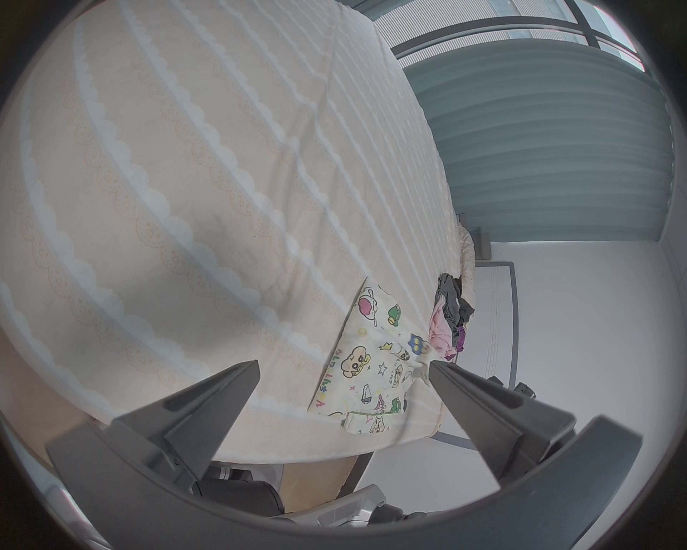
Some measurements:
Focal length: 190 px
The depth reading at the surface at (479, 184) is 47 inches.
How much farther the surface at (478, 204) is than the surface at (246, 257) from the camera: 48 inches.
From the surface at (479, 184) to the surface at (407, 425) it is 66 inches.
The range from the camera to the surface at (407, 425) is 20 inches.
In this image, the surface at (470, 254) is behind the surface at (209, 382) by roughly 45 inches.
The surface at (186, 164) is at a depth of 4 inches.
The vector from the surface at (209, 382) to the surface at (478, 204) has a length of 77 inches.
